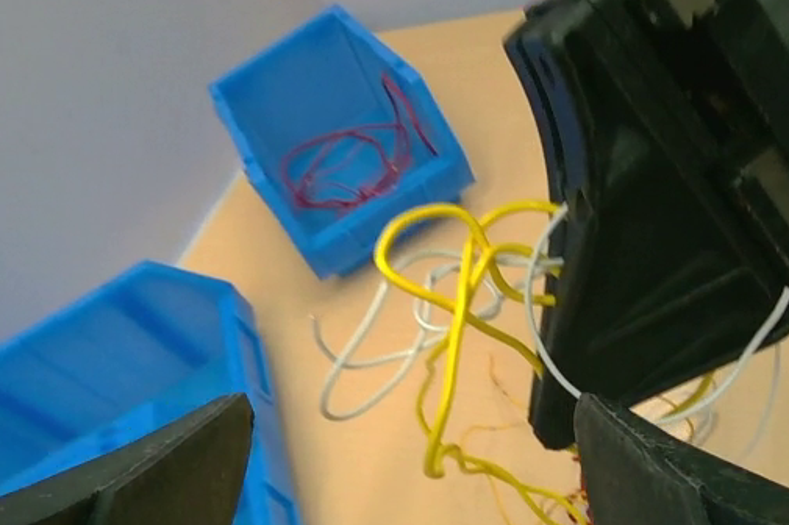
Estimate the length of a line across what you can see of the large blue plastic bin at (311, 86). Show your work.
Actual size ≈ 15.0 cm
Opposite edges: (258, 193), (425, 84)
Size in pixels = √((425 - 258)² + (193 - 84)²) = 199 px
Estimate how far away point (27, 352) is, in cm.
45.7
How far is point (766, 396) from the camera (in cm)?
34.6
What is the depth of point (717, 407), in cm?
35.2
